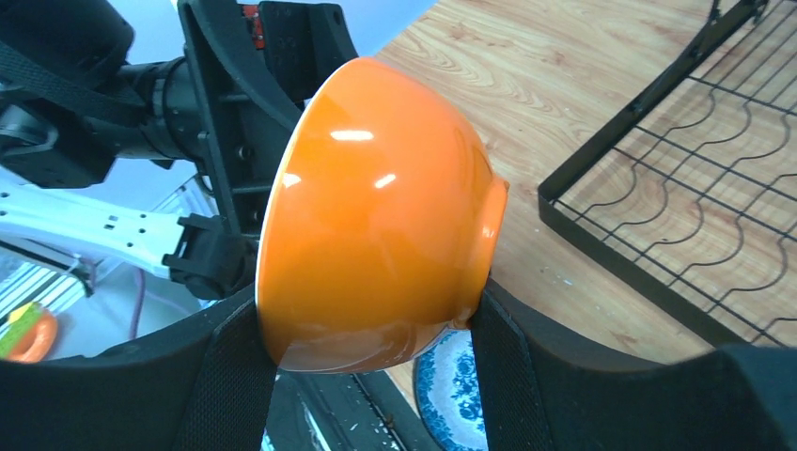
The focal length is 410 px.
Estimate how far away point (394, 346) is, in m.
0.11
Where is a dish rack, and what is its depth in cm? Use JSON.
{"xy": [671, 196], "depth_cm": 43.2}
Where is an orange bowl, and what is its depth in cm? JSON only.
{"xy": [385, 207], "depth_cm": 10.2}
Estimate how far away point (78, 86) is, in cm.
19.3
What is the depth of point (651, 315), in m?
0.39
